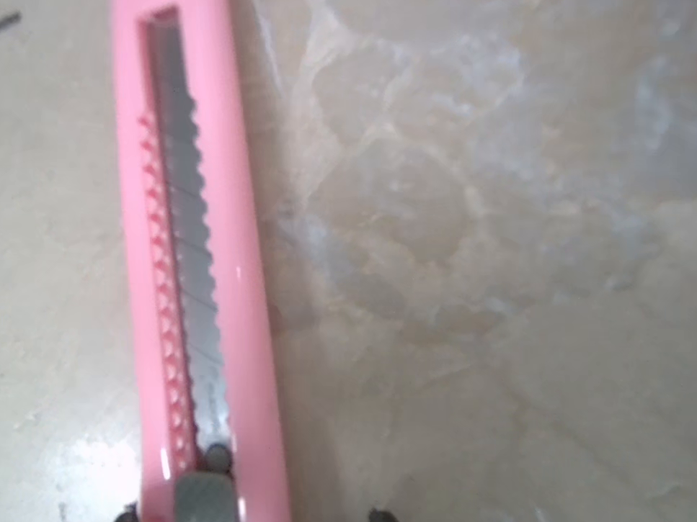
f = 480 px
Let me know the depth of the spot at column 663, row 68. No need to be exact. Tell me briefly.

97 millimetres from the camera.

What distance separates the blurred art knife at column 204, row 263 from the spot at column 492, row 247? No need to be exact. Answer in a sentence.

I get 54 millimetres.

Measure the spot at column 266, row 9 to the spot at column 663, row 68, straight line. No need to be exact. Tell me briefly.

Somewhere around 72 millimetres.

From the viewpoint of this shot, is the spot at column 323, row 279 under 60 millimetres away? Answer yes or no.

No.

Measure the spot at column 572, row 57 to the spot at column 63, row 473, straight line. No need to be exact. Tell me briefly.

About 131 millimetres apart.

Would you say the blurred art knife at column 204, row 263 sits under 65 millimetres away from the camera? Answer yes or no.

No.

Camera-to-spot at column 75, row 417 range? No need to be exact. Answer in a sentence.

I'd say 100 millimetres.

